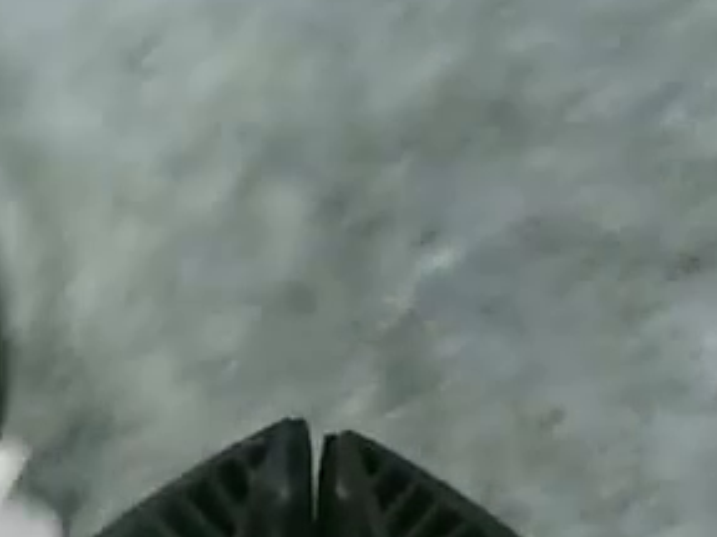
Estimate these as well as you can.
Q: Depth estimate for point (683, 510), please. Roughly is fine. Use a full sentence.
A: Point (683, 510) lies at roughly 15 centimetres from the camera.
Q: Depth estimate for point (641, 376), please. Roughly is fine. Use a full sentence.
A: Point (641, 376) lies at roughly 15 centimetres from the camera.
Q: Depth estimate for point (708, 110), please. Roughly is fine. Use a full sentence.
A: Point (708, 110) lies at roughly 14 centimetres from the camera.
Q: Depth estimate for point (616, 463), please. Roughly is fine. Use a full sentence.
A: Point (616, 463) lies at roughly 15 centimetres from the camera.
